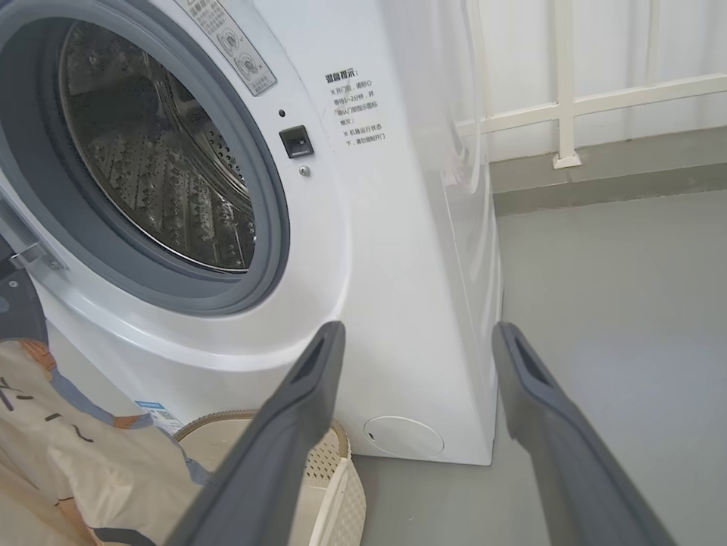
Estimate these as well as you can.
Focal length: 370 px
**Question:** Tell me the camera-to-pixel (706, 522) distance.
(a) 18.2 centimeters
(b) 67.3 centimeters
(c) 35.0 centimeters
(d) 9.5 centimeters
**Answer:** (c) 35.0 centimeters

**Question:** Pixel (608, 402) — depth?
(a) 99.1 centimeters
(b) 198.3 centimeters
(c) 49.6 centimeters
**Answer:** (c) 49.6 centimeters

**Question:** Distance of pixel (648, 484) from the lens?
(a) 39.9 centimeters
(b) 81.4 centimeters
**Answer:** (a) 39.9 centimeters

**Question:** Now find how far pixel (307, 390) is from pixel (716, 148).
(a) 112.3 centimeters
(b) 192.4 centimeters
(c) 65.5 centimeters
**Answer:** (a) 112.3 centimeters

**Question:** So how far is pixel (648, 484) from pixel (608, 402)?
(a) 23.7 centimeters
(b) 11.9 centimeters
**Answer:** (b) 11.9 centimeters

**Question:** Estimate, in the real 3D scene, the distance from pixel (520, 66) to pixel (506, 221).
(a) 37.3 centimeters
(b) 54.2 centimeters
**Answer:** (a) 37.3 centimeters

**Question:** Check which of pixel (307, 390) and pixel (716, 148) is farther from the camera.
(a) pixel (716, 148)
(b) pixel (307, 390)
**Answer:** (a) pixel (716, 148)

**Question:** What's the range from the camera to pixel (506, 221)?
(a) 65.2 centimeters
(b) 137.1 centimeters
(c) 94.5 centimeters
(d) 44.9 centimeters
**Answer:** (c) 94.5 centimeters

